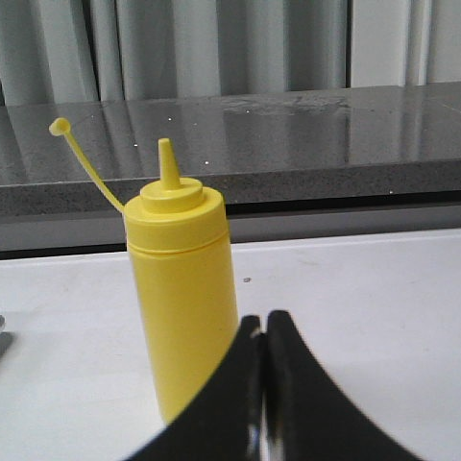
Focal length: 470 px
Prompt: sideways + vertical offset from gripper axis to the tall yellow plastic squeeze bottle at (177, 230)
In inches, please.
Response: left by 2.1 in / down by 1.1 in

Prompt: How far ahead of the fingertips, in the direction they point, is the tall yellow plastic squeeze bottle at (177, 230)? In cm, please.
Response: approximately 15.0 cm

